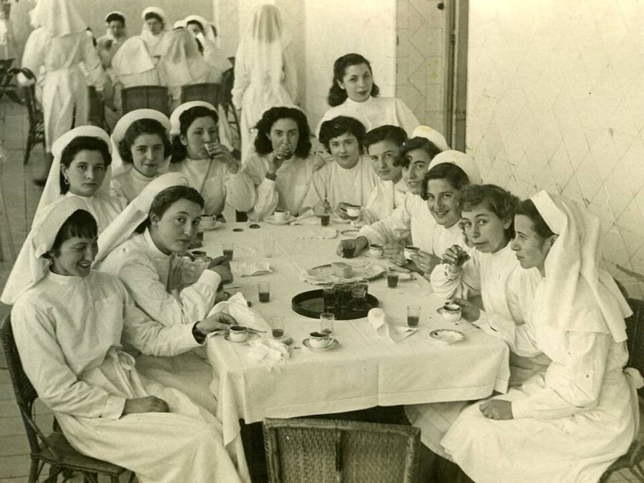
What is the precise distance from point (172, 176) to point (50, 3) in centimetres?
580

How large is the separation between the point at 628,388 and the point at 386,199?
2728mm

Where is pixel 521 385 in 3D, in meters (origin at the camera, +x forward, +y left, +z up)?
(3.36, -0.83, -0.60)

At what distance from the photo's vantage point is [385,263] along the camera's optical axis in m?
4.46

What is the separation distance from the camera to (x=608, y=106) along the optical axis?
14.9 ft

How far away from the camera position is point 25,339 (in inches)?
121

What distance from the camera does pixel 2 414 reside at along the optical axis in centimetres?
438

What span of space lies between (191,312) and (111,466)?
0.79 metres

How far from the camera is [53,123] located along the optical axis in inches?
362

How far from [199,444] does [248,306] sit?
0.78 metres

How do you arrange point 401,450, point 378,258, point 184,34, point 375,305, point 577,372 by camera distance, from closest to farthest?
point 401,450 < point 577,372 < point 375,305 < point 378,258 < point 184,34

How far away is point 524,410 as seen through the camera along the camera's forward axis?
10.2 ft

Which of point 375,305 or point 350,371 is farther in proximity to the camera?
point 375,305

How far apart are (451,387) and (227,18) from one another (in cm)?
907

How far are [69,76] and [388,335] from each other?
22.8ft

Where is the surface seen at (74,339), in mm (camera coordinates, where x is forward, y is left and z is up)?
(3205, 984, -390)

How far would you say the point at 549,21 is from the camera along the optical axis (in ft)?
17.0

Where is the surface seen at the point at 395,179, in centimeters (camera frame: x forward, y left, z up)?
(550, -50, 42)

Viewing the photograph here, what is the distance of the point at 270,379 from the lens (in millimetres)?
3012

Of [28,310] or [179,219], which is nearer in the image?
[28,310]

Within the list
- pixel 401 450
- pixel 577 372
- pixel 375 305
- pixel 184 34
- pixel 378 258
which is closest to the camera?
pixel 401 450

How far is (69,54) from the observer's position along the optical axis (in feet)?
29.7
